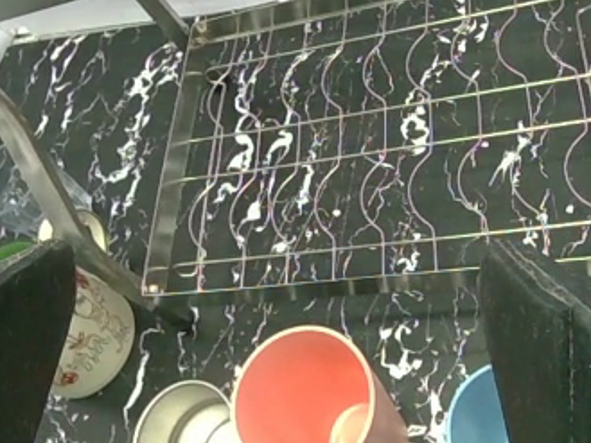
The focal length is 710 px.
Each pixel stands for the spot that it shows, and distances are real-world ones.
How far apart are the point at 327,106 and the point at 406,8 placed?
130 millimetres

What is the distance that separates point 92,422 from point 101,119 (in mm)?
333

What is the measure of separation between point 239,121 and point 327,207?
0.148 metres

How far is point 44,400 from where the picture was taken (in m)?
0.134

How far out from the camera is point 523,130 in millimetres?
569

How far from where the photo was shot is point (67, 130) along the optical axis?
792 millimetres

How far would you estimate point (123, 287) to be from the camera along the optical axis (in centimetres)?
54.9

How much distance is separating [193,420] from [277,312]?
10.8 centimetres

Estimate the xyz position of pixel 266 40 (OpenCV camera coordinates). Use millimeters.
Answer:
(-30, -191, 734)

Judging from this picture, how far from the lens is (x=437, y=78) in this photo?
2.056ft

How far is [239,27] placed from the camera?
0.758m

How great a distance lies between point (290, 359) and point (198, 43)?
435 mm

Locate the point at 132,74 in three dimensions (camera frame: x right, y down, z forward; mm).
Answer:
(-184, -167, 794)

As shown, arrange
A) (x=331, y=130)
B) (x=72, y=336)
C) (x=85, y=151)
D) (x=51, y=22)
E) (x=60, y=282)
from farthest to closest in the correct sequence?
(x=51, y=22), (x=85, y=151), (x=331, y=130), (x=72, y=336), (x=60, y=282)

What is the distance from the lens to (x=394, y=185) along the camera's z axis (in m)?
0.595

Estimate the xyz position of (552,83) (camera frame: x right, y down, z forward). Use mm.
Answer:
(215, -116, 578)

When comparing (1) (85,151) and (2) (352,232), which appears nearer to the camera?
(2) (352,232)

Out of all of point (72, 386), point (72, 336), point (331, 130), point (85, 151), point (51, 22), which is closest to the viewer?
point (72, 336)

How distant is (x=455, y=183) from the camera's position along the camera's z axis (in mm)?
572

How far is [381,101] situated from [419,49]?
64mm

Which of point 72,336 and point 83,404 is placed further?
point 83,404

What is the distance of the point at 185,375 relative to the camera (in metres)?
0.592

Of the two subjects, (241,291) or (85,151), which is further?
(85,151)
